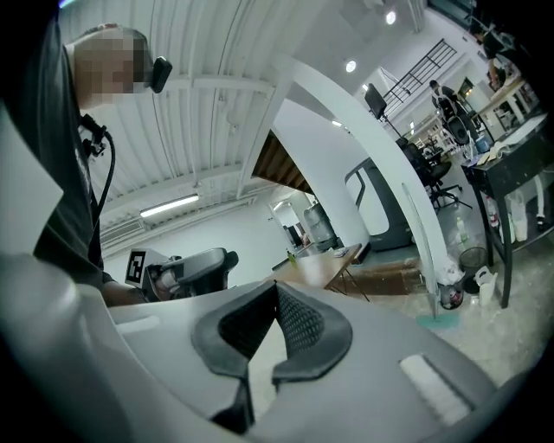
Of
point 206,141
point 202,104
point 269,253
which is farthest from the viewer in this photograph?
point 269,253

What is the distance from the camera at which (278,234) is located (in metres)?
4.301

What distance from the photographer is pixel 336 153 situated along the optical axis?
7.403 feet

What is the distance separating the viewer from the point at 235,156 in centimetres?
241.1

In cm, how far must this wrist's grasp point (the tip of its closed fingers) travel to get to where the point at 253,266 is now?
380.2

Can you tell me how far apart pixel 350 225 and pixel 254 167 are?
232.1cm

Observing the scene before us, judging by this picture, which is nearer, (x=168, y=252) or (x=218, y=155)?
(x=218, y=155)

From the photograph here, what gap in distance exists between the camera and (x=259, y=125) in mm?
1685

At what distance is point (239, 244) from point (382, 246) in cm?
336.9

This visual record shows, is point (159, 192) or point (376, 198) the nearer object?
point (376, 198)

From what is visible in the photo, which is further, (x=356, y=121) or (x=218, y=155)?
(x=218, y=155)

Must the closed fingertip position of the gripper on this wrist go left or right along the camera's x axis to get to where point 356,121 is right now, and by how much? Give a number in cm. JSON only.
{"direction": "right", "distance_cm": 60.4}

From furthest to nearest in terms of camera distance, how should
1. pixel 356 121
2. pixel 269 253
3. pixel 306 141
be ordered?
1. pixel 269 253
2. pixel 306 141
3. pixel 356 121

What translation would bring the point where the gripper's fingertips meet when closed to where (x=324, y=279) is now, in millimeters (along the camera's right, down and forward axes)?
(292, 331, 617)

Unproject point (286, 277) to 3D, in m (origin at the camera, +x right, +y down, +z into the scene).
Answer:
(0.083, 0.574, 1.151)

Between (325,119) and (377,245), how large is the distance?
3423 millimetres

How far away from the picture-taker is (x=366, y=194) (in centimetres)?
130.1

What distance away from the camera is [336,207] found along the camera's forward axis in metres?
1.600

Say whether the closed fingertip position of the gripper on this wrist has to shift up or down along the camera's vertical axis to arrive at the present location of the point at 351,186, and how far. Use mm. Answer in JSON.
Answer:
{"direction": "up", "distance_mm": 417}

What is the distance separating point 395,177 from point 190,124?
2025mm

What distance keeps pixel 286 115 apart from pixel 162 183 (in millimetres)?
2628

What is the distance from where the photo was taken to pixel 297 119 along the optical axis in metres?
2.236

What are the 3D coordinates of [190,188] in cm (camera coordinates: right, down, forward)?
(-189.1, -60.6, 249.2)

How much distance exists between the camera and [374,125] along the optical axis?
2.249 feet

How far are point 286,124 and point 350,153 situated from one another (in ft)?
5.488

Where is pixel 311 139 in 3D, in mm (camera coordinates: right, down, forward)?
(599, -1350, 2074)

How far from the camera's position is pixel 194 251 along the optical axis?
308.1 cm
